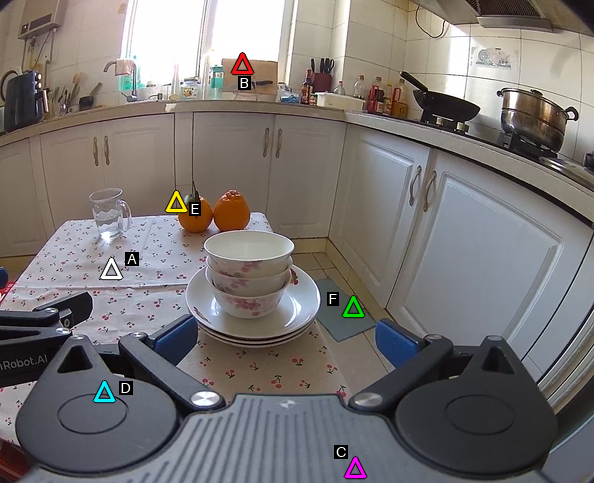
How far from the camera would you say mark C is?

3.5cm.

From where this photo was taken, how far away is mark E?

127.0cm.

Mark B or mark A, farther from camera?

Mark B.

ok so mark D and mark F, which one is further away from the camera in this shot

Mark F.

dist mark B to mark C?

180.3cm.

